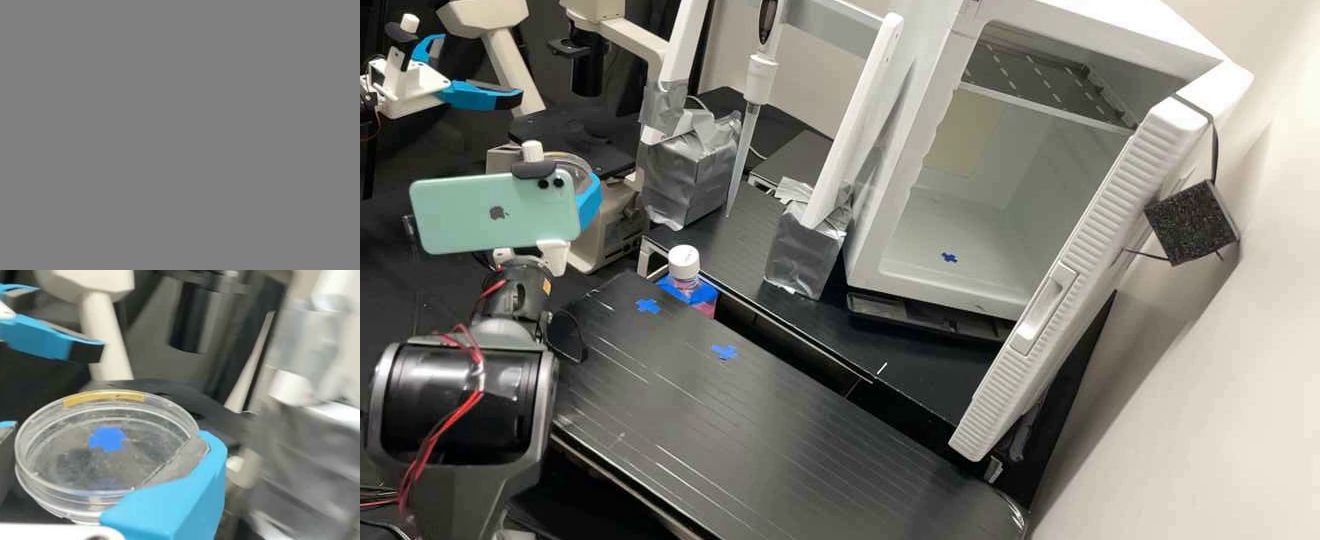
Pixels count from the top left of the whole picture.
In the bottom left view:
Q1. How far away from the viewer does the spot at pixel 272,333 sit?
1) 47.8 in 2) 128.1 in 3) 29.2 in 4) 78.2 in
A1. 1

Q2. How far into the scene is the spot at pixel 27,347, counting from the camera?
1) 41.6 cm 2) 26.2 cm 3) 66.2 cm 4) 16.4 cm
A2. 1

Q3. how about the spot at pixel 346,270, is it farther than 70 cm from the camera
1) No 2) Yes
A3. 1

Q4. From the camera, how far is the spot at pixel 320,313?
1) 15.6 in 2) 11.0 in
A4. 2

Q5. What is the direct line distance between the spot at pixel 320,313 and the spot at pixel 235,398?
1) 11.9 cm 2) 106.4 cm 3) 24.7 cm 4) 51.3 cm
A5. 2

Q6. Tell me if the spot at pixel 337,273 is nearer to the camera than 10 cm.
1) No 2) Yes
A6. 1

